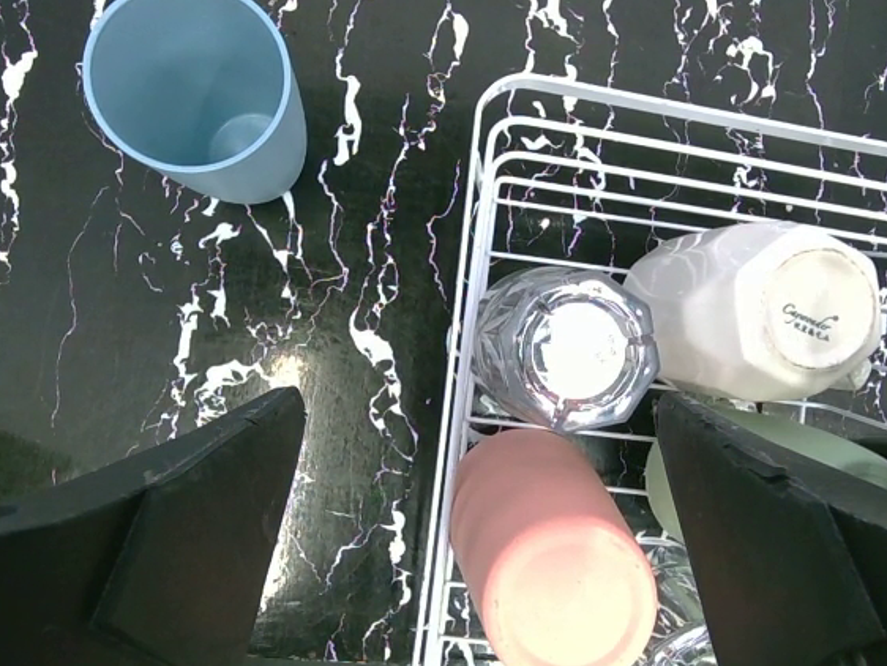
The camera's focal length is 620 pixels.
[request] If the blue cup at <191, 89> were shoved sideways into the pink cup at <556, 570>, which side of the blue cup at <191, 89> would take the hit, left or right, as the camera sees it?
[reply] Right
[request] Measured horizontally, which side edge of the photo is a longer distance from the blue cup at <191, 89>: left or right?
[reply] Right
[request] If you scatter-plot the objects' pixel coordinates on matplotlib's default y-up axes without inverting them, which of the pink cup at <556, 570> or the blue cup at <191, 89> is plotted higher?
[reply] The pink cup
